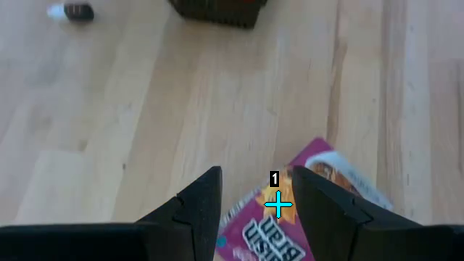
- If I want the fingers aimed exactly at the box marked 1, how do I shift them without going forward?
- Right: 2.2 centimeters and down: 5.1 centimeters
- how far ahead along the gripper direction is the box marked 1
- 4.5 centimeters
